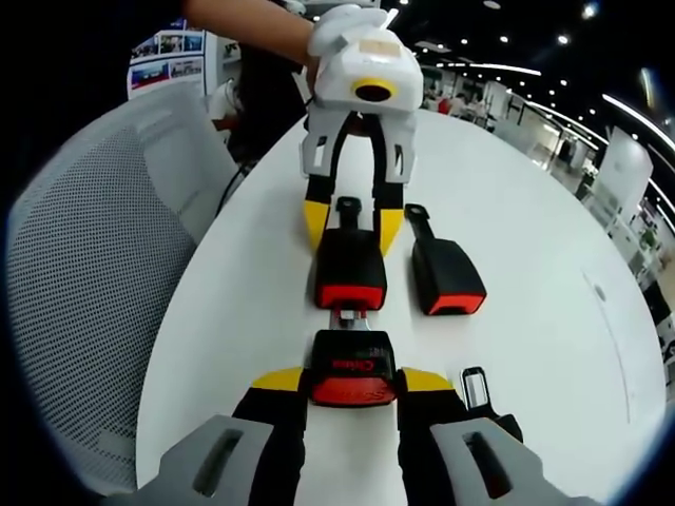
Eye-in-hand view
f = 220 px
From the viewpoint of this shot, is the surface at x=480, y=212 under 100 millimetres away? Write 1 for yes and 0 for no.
0
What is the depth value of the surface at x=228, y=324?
~152 millimetres
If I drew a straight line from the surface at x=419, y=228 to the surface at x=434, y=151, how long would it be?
~366 millimetres
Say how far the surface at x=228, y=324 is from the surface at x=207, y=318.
~21 millimetres
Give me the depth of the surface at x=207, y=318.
~153 millimetres
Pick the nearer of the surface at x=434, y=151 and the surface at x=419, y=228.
the surface at x=419, y=228
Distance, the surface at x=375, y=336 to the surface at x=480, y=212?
~282 millimetres
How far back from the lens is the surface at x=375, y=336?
~126 millimetres
